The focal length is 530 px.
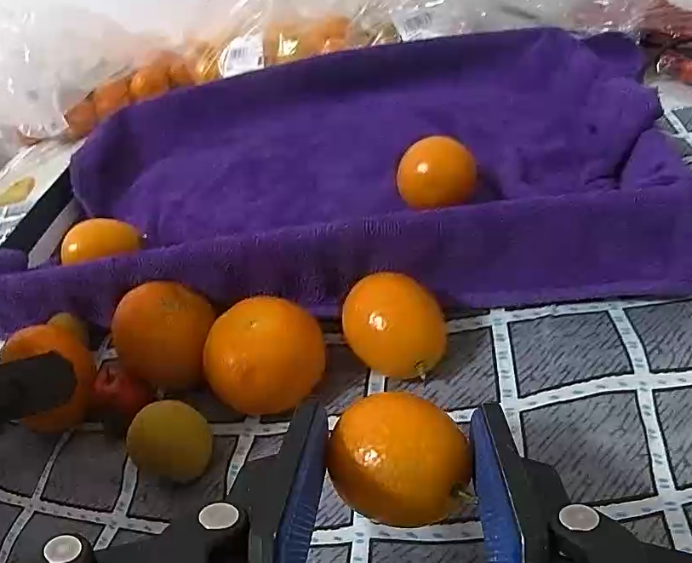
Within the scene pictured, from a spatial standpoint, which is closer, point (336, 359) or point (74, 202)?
point (336, 359)

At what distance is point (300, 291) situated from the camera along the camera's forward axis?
18.6 cm

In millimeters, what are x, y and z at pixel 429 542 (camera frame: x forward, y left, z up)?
(122, -20, -67)

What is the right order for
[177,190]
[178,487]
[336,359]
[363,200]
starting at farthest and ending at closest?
[177,190], [363,200], [336,359], [178,487]

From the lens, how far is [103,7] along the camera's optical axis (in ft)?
1.66

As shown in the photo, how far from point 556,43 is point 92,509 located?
336 mm

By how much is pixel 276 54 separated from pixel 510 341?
1.076ft

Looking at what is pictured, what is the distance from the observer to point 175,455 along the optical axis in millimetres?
148

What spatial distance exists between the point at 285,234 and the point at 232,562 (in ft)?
0.40

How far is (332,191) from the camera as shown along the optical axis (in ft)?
0.84

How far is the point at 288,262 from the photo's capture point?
0.18m

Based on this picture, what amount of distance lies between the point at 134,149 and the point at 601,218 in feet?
1.04

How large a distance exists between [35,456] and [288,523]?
0.15 metres

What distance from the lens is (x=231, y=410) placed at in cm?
17.6

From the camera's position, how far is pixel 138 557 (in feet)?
0.24

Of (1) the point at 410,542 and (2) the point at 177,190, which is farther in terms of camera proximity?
(2) the point at 177,190

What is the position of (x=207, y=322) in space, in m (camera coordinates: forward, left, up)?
(0.181, 0.049, -0.014)

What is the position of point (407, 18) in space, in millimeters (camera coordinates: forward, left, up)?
(356, -42, 197)

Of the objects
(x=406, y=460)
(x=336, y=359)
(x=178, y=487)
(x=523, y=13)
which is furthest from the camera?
(x=523, y=13)

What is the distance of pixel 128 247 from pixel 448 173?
0.15 meters

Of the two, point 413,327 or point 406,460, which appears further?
point 413,327

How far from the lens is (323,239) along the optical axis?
0.18 metres

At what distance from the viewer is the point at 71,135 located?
0.47 meters
